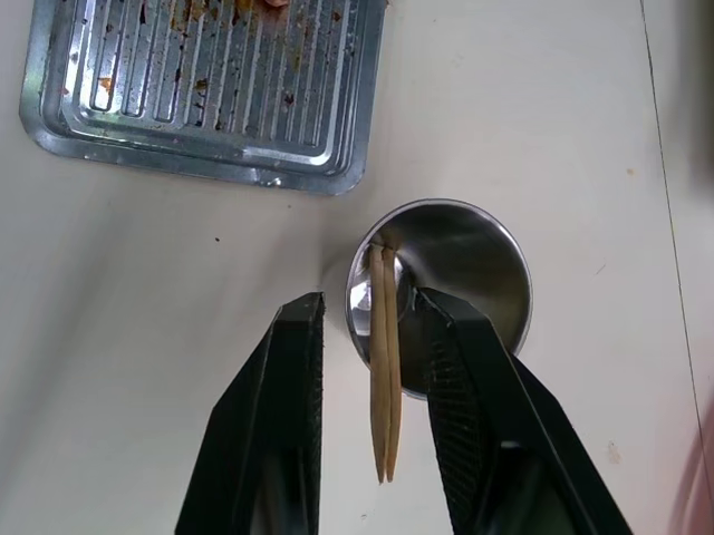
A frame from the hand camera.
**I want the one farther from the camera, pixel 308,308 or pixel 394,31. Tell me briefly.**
The farther one is pixel 394,31.

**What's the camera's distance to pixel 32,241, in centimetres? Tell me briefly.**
Pixel 32,241 sits about 19.1 centimetres away.

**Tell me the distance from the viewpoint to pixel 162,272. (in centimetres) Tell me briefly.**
20.4 centimetres, roughly.

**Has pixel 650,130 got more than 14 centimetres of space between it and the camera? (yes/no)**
yes

